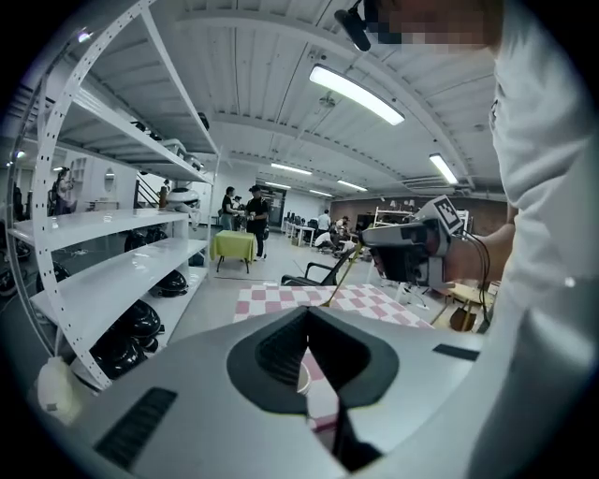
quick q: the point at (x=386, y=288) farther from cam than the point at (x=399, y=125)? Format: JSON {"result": true}
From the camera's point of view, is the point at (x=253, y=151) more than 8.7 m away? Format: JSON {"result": false}
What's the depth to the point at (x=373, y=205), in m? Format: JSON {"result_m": 4.67}
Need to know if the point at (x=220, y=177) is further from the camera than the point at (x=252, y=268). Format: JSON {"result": true}
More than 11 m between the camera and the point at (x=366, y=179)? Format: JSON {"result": false}
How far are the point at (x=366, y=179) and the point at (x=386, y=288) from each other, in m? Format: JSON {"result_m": 3.52}
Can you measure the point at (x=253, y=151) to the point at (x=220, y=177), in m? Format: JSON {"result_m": 1.77}
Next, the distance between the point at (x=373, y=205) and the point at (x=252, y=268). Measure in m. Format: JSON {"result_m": 4.46}
